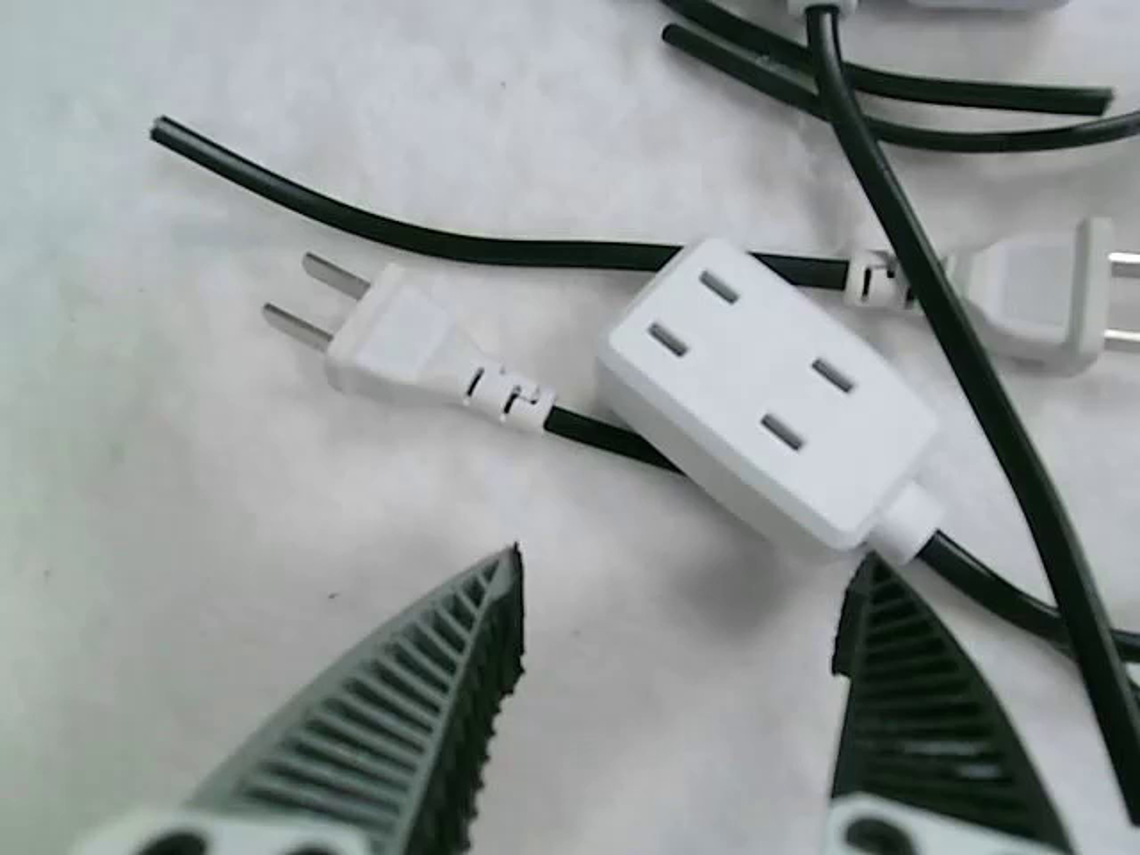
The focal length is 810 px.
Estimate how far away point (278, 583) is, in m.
0.14
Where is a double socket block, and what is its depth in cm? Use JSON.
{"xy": [768, 394], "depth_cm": 11.0}
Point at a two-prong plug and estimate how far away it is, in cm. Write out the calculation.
Pixel: (401, 337)
Endpoints: (379, 397), (448, 313)
Apparent size = sqrt((448 - 379)**2 + (397 - 313)**2) = 109 px
True size ~ 1.8 cm
Distance from the camera = focal length * true size / apparent size = 810 * 1.8 / 109 = 13.4 cm
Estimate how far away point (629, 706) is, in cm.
13.0
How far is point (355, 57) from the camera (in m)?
0.14
